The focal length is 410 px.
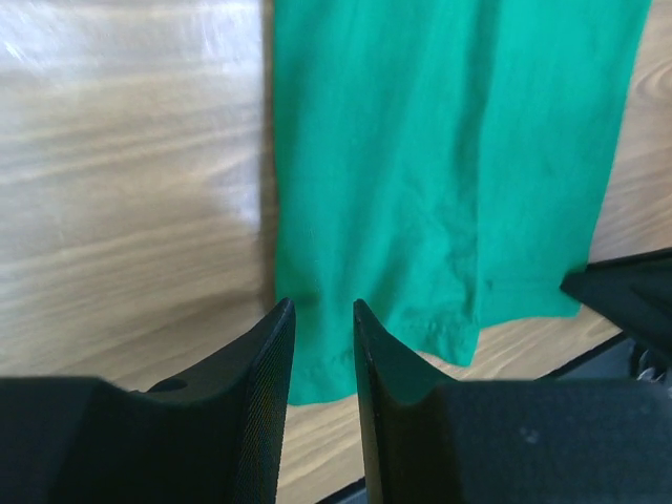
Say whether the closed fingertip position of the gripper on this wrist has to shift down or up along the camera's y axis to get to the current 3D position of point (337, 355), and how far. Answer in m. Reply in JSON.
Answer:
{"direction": "down", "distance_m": 0.026}

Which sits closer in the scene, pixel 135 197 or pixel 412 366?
pixel 412 366

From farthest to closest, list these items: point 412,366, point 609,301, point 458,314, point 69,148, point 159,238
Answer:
point 609,301, point 458,314, point 159,238, point 69,148, point 412,366

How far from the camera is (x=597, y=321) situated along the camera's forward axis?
1.006 feet

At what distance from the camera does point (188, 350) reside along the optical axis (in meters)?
0.16

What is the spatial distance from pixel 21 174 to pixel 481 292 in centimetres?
20.6

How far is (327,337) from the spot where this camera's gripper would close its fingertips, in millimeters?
35

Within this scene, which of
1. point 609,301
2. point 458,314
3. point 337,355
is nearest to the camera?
point 337,355

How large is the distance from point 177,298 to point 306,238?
0.05 m

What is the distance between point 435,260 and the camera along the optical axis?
0.20m

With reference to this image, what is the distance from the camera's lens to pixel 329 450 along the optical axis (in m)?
0.21

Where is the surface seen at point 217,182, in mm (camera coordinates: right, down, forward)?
(-43, -27, 146)

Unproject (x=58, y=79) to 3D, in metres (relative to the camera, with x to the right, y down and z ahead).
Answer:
(-0.081, -0.051, 0.117)

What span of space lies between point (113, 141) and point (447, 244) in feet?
0.48

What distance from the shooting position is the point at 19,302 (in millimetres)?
129

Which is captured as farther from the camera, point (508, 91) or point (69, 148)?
point (508, 91)

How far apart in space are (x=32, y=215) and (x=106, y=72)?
0.05 m

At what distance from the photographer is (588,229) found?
252 mm

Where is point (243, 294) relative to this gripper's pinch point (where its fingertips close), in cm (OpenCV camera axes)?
(-3.2, -0.4, 1.5)

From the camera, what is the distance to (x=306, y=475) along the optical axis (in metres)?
0.21

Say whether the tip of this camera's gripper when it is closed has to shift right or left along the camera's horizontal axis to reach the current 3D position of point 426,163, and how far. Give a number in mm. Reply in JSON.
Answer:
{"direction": "right", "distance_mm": 46}

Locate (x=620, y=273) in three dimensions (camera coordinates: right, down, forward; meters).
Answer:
(0.157, 0.009, 0.228)

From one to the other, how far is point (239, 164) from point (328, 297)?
6.5cm

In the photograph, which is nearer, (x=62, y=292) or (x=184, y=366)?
(x=62, y=292)

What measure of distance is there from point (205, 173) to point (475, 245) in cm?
13.3

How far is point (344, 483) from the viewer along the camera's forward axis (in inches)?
9.00

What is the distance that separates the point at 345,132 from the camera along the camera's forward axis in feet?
0.52
